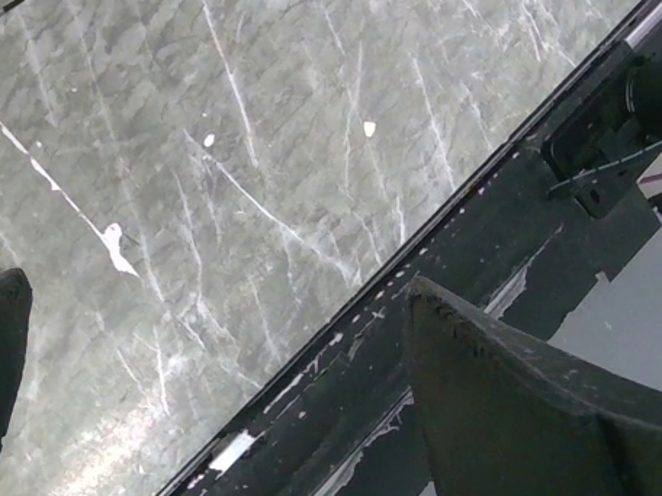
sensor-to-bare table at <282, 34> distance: 382 millimetres
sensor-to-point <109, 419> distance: 346 millimetres
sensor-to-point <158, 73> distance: 350 millimetres
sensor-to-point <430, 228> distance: 440 millimetres
